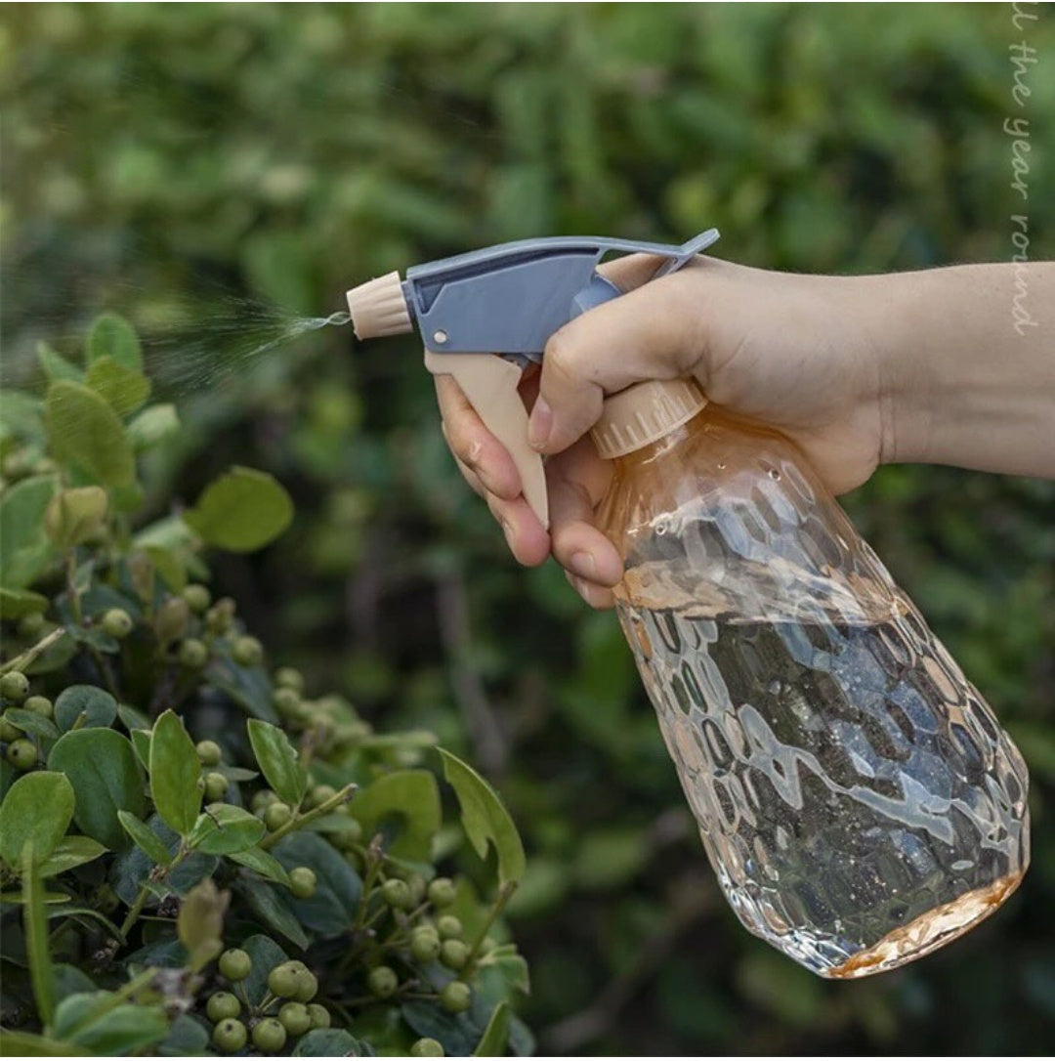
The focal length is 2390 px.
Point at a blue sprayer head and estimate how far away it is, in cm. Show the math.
Position in the image: (501, 320)
Edge pixels: (358, 336), (718, 234)
Size in the image = √((718 − 358)² + (336 − 234)²) = 374 px
Physical size ≈ 10.3 cm
Distance = focal length × physical size / size in the image = 2390 × 10.3 / 374 = 65.8 cm
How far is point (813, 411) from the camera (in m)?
0.72
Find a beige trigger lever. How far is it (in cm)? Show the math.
Position in the image: (499, 412)
Edge pixels: (463, 354), (548, 528)
Size in the image = √((548 − 463)² + (528 − 354)²) = 194 px
Physical size ≈ 5.5 cm
Distance = focal length × physical size / size in the image = 2390 × 5.5 / 194 = 67.8 cm
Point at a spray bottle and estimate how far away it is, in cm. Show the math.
Position in the image: (751, 632)
Edge pixels: (481, 250), (964, 929)
Size in the image = √((964 − 481)² + (929 − 250)²) = 833 px
Physical size ≈ 23.7 cm
Distance = focal length × physical size / size in the image = 2390 × 23.7 / 833 = 68.0 cm
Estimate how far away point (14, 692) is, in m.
0.60
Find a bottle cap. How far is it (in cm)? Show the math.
Position in the image: (645, 415)
Edge pixels: (593, 441), (698, 387)
Size in the image = √((698 − 593)² + (441 − 387)²) = 118 px
Physical size ≈ 3.3 cm
Distance = focal length × physical size / size in the image = 2390 × 3.3 / 118 = 66.8 cm
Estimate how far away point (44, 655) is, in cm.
63.5
